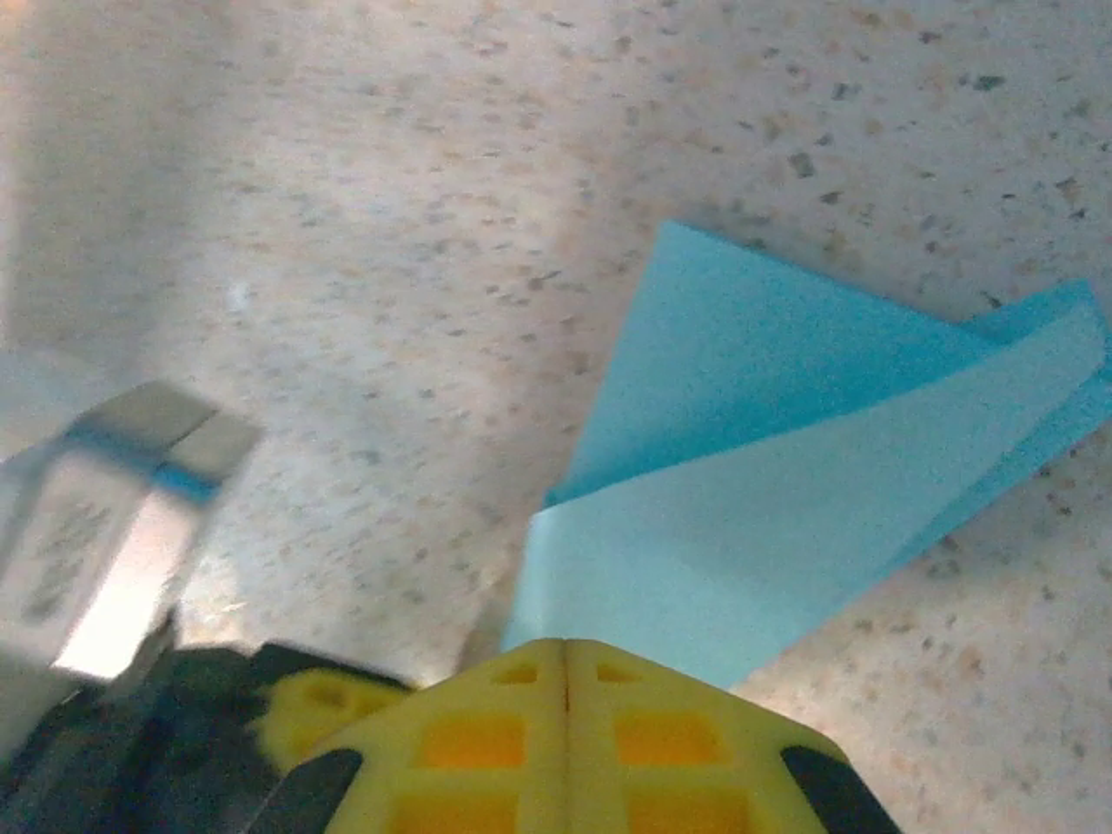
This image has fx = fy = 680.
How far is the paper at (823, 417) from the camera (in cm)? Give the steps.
Physical size ≈ 6.5 cm
Opposite edges: (790, 643), (843, 287)
Size in pixels = √((843 - 790)² + (643 - 287)²) = 360 px
Depth = focal length × physical size / size in pixels = 680 × 6.5 / 360 = 12.3 cm
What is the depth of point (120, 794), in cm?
11.7
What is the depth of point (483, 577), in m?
0.165
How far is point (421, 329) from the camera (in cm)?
16.8
